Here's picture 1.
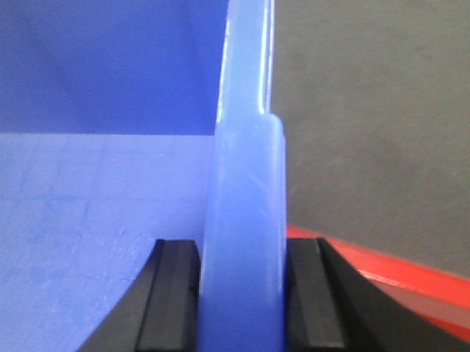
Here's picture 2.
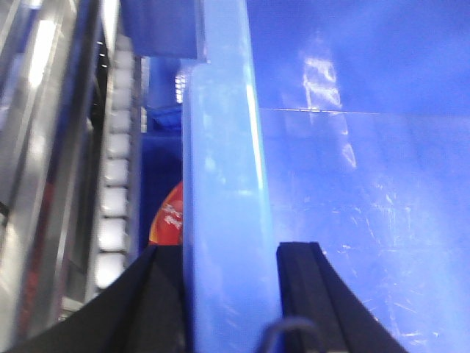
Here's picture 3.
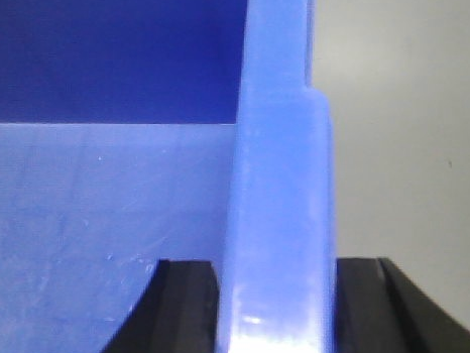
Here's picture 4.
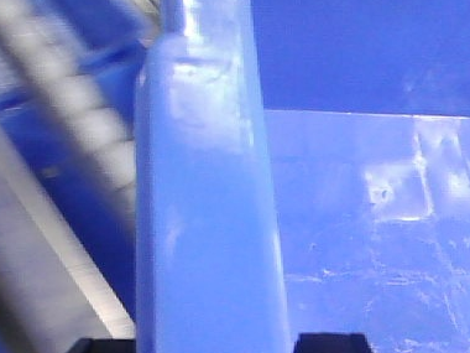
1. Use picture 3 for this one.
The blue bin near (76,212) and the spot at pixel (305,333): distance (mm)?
233 millimetres
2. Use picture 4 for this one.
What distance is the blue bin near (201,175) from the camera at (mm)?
104 millimetres
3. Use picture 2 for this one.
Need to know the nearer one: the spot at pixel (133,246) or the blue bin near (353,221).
the blue bin near (353,221)
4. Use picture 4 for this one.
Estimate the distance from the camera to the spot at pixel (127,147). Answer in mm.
382 millimetres
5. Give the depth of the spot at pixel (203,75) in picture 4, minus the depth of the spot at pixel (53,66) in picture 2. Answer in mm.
-318 millimetres
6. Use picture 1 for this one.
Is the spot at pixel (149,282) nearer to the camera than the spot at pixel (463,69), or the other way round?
the spot at pixel (149,282)
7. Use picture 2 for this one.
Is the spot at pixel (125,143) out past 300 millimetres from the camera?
yes
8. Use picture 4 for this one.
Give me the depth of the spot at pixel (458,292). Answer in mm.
304 millimetres
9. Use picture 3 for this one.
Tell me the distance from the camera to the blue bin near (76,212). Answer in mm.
296 millimetres
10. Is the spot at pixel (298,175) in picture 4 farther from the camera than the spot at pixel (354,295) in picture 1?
yes
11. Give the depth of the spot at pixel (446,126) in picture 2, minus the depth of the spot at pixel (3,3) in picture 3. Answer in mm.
110 millimetres
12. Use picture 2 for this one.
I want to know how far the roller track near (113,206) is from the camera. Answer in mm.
390 millimetres
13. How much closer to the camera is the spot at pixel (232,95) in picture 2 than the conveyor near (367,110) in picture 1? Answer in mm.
372 millimetres
